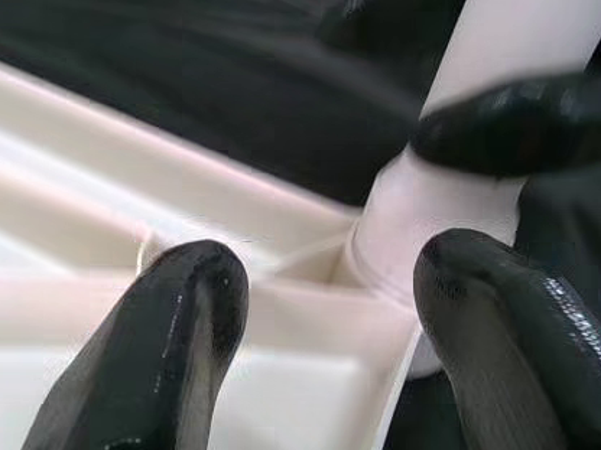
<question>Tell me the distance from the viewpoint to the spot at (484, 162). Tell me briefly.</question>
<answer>Seen from the camera, the spot at (484, 162) lies at a depth of 16.9 cm.</answer>
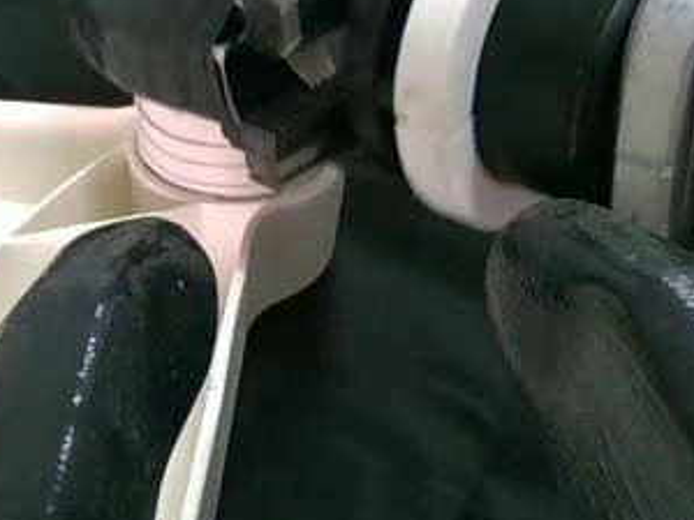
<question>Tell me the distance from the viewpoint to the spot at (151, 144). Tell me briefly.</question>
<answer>Seen from the camera, the spot at (151, 144) lies at a depth of 21.2 cm.</answer>
